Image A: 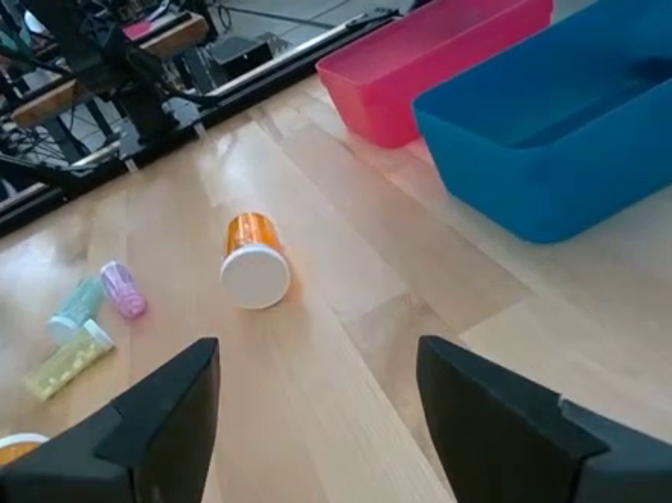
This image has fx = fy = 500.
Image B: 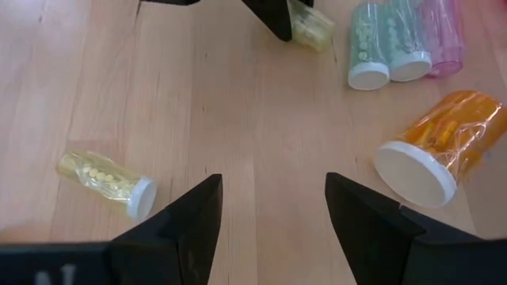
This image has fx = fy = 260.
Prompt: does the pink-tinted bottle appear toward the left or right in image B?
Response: right

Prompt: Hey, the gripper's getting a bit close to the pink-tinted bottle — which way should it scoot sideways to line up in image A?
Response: left

